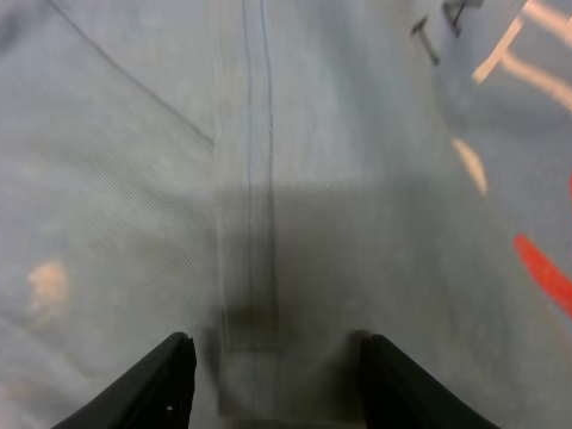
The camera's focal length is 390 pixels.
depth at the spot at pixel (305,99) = 11.9 cm
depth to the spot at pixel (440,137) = 11.4 cm
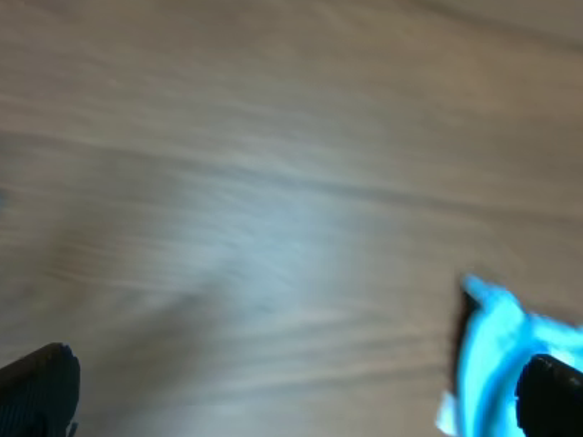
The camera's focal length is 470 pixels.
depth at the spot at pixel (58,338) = 28.3 cm
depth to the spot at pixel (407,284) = 34.6 cm
